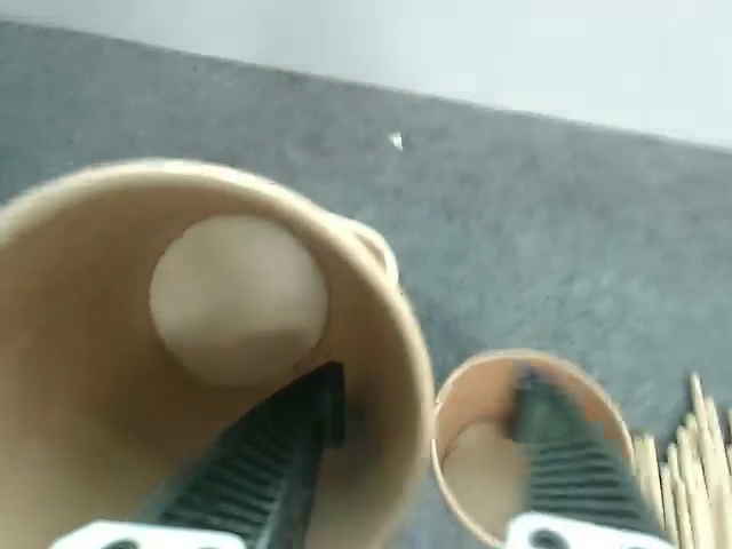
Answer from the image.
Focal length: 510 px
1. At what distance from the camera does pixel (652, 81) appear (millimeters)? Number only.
343
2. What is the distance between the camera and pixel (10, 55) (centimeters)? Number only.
46.1
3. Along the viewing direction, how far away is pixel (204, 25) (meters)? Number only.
0.419
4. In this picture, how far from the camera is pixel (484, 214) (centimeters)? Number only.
35.4
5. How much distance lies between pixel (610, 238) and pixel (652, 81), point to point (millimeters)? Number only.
108
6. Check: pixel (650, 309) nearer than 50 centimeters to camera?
Yes.
